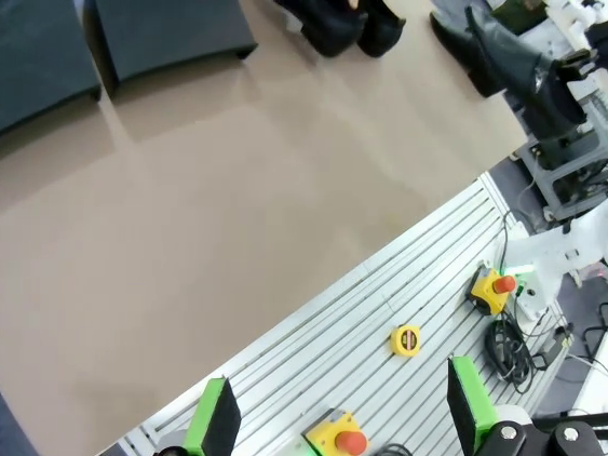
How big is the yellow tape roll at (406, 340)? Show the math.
Physical size: about 6.2 cm
Edge pixels: (405, 324), (405, 357)
Apparent size = 357 - 324 = 33 px
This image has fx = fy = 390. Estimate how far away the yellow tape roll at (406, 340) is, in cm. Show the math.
Distance = focal length * physical size / apparent size = 390 * 6.2 / 33 = 73.3 cm
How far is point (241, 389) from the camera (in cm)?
58.6
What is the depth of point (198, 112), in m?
0.506
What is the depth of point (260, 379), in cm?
60.5
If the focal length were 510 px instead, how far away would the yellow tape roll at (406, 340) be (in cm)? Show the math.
Distance = focal length * physical size / apparent size = 510 * 6.2 / 33 = 95.8 cm
